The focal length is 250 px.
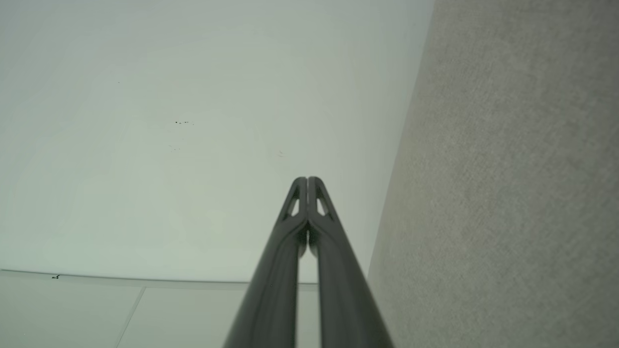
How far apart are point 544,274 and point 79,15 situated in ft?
2.708

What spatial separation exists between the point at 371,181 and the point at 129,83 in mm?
674

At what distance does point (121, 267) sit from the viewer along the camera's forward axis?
1.019 meters

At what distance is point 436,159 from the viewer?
27.0 cm

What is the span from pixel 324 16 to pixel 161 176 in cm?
62.9

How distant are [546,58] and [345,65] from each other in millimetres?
418

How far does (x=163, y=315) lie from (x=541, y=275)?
3.451 ft

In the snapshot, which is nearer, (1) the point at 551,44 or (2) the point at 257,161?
(1) the point at 551,44

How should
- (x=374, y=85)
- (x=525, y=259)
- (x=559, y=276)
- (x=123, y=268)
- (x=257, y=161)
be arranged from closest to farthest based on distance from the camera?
1. (x=559, y=276)
2. (x=525, y=259)
3. (x=374, y=85)
4. (x=257, y=161)
5. (x=123, y=268)

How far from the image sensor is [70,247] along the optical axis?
3.130 ft

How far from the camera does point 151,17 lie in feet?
1.580

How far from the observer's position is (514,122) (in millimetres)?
165

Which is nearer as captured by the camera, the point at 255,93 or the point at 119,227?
the point at 255,93

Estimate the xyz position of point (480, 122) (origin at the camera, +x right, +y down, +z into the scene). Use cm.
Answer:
(14.2, -4.3, 20.0)

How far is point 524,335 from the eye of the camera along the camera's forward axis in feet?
0.520

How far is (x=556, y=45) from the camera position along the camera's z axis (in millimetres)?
133

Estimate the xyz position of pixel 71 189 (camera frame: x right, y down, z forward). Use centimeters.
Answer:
(-79.4, 5.3, 76.7)

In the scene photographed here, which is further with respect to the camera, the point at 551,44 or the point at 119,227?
the point at 119,227

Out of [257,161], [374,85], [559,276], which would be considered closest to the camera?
[559,276]

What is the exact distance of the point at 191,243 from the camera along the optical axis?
90.9 cm

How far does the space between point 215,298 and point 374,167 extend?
2.515 ft

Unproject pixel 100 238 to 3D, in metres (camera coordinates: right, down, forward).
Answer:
(-0.816, 0.252, 0.909)

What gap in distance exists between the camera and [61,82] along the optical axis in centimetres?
56.3
